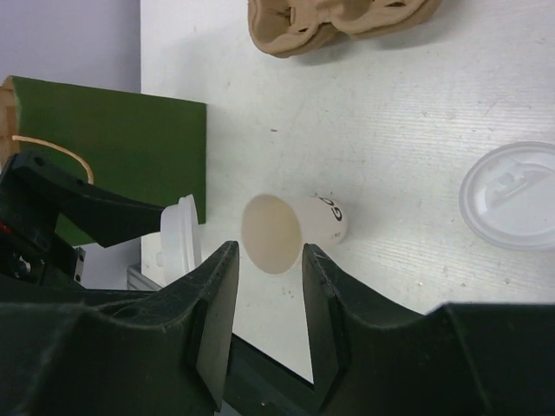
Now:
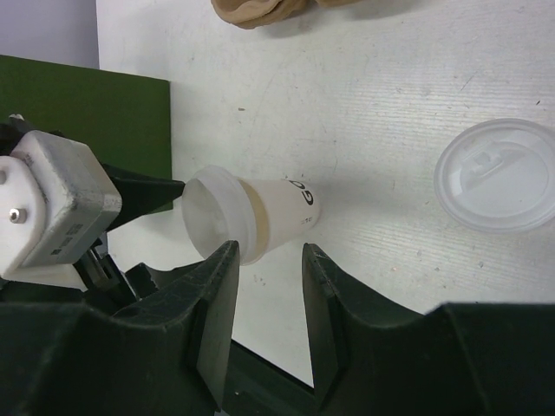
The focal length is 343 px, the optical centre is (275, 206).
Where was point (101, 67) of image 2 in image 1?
[142, 91]
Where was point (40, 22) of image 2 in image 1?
[91, 52]
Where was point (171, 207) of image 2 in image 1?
[203, 222]
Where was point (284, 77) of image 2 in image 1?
[315, 101]
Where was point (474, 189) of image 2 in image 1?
[499, 208]
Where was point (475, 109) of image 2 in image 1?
[499, 132]
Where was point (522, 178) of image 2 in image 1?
[546, 198]
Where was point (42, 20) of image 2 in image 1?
[93, 50]
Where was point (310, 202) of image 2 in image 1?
[339, 218]
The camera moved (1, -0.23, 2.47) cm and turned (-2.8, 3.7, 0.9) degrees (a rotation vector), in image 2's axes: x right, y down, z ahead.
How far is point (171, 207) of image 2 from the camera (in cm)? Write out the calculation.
In image 1: (203, 222)
Lens distortion: small
Corrected for the turn = (203, 222) rotated by (2.8, -3.7, -0.9) degrees = (180, 207)
Shift in x = 180 - 171 = 9 px, too small to triangulate
Depth by eye ≈ 57.8 cm
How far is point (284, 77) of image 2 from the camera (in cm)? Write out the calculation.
In image 1: (315, 101)
Lens distortion: small
Corrected for the turn = (315, 101) rotated by (2.8, -3.7, -0.9) degrees = (291, 83)
Shift in x = 291 - 284 = 7 px, too small to triangulate
Depth by eye ≈ 40.4 cm
